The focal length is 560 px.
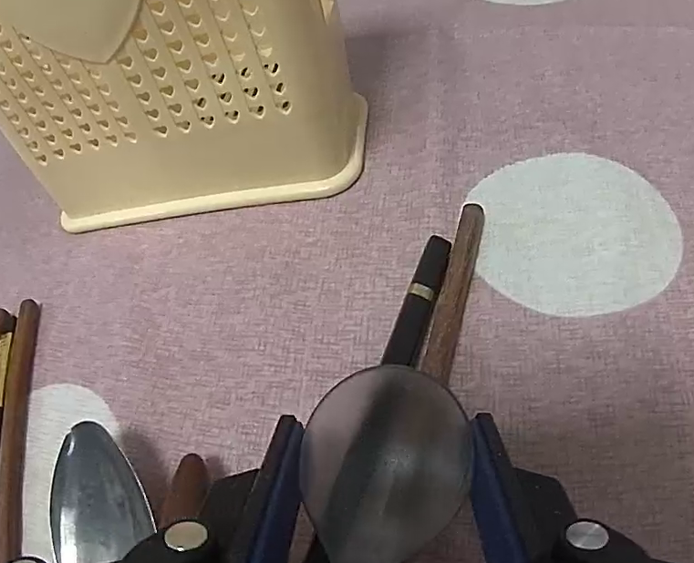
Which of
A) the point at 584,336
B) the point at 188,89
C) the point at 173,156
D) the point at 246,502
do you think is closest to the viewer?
the point at 246,502

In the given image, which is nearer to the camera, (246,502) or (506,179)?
(246,502)

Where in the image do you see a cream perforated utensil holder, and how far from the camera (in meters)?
[129, 46], 0.152 meters

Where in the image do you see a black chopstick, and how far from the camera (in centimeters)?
(416, 301), 15.1 centimeters

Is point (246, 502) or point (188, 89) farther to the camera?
point (188, 89)

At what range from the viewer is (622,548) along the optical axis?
7.0cm

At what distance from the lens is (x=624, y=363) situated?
131mm

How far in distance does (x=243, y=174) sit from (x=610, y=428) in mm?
143

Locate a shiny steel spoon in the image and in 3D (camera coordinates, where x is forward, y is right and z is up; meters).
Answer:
[97, 503], at (0.117, -0.060, -0.052)

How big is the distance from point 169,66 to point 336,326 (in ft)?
0.311

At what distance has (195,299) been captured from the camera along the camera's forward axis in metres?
0.179

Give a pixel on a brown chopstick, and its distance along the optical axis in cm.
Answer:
[458, 283], 15.3 cm

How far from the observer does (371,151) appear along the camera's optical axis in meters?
0.207

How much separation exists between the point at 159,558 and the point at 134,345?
0.360ft

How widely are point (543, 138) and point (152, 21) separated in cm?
14.0

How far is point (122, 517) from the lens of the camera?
0.118 m

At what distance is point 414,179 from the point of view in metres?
0.192

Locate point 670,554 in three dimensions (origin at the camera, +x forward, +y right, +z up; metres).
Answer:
(0.098, 0.071, -0.061)

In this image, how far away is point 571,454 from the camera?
12.0 cm

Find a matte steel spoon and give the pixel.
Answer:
(384, 465)

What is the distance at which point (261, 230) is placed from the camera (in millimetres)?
192

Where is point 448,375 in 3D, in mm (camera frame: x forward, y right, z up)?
(141, 26, -24)
